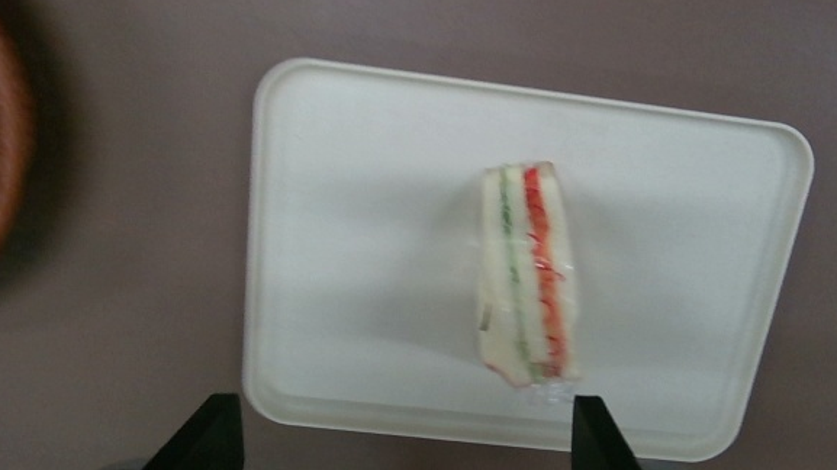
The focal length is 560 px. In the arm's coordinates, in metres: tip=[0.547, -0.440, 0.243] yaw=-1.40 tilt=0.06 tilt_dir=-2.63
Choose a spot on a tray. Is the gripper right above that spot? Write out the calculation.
Tray: pixel (363, 244)
Where the gripper would land: (427, 221)
Offset right in the picture: about -0.045 m
Offset up in the picture: about -0.016 m
Picture right, in the arm's axes = (cos(yaw), sin(yaw)) = (cos(-1.40), sin(-1.40)) = (0.170, -0.985)
Picture up, in the arm's axes = (-sin(yaw), cos(yaw)) = (0.985, 0.170)
Move = offset right * picture right + offset up * picture up = -0.045 * (0.170, -0.985) + (-0.016) * (0.985, 0.170) = (-0.023, 0.042) m
New position = tip + move = (0.547, -0.440) + (-0.023, 0.042) = (0.524, -0.398) m
Distance to move = sqrt((-0.023)^2 + 0.042^2) = 0.048 m
Lined up (within 0.02 m)? 0.048 >= 0.02, so no
